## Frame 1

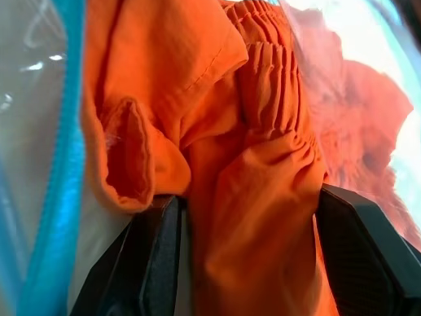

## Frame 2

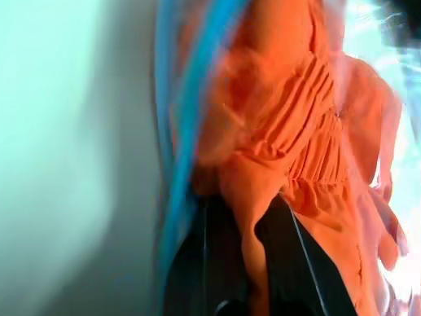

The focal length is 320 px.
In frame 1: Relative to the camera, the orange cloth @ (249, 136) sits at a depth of 9.8 cm.
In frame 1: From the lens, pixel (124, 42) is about 7.9 cm away.
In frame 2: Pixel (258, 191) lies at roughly 7.2 cm from the camera.
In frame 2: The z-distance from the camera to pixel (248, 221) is 6.9 cm.
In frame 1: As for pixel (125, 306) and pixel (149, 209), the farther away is pixel (149, 209).
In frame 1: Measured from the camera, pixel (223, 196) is 9.0 cm away.
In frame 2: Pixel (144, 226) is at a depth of 8.4 cm.
